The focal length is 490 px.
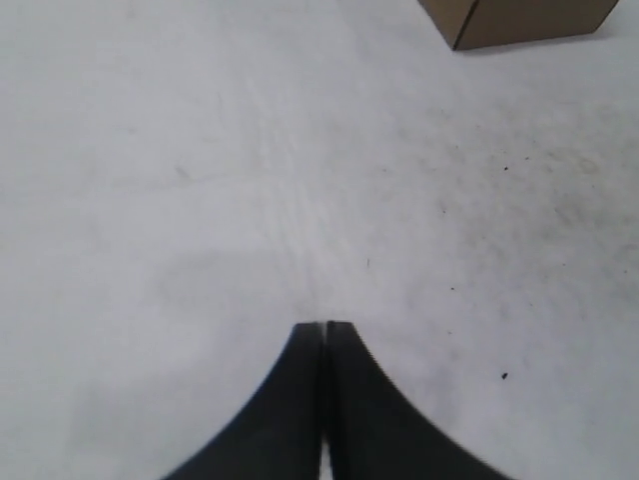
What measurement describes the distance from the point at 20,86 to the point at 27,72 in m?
0.012

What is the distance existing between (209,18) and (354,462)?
35.1 cm

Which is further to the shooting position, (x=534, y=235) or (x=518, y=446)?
(x=534, y=235)

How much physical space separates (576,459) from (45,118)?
33.3 centimetres

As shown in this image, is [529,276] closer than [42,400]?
No

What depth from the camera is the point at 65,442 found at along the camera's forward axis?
20.6 cm

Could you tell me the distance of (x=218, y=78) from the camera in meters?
0.327

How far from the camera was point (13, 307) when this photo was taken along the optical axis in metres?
0.231

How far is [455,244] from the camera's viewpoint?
28.8 centimetres

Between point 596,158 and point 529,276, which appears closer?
point 529,276

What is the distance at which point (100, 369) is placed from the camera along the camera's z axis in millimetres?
222

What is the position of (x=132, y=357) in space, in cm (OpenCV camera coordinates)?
(-8.6, 6.3, 22.7)

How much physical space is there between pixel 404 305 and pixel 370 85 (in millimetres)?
163

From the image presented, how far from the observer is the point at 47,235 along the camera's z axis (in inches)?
9.90

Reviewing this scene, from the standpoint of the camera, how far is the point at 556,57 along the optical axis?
396 mm

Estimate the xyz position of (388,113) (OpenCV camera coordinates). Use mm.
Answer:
(47, -71, 335)

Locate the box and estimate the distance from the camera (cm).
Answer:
(519, 20), 38.7 cm

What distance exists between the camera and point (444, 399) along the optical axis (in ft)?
0.788
